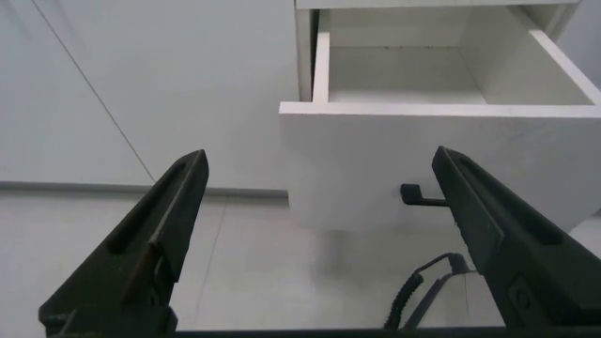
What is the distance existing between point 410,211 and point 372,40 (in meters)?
0.43

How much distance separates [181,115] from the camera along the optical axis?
1.953 feet

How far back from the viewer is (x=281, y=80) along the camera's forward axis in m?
0.52

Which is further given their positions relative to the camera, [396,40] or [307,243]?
[307,243]

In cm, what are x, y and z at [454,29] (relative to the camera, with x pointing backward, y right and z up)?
(-63.5, 32.4, 28.9)

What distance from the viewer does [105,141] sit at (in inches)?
26.19

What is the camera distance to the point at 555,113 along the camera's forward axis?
27.0 cm

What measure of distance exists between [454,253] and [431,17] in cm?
53.8

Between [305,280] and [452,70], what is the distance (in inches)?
22.02

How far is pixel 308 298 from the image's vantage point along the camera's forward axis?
70.5cm

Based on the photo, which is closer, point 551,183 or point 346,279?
point 551,183

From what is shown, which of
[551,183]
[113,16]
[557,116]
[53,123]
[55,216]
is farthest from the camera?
[55,216]

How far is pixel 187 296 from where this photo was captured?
0.73m

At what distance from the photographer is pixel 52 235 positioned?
0.84 m

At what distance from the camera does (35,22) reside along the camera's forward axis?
1.553ft

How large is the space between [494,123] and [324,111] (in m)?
0.15

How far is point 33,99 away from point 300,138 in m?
0.59

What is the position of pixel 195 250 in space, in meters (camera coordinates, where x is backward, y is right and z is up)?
(-0.806, -0.268, -0.213)

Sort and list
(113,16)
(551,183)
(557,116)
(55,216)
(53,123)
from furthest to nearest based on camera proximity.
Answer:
(55,216)
(53,123)
(113,16)
(551,183)
(557,116)

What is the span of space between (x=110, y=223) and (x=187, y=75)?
56.7 cm

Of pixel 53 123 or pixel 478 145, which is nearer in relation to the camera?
pixel 478 145

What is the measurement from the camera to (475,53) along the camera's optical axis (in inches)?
23.26

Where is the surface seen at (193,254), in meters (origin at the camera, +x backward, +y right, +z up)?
(-0.799, -0.271, -0.223)
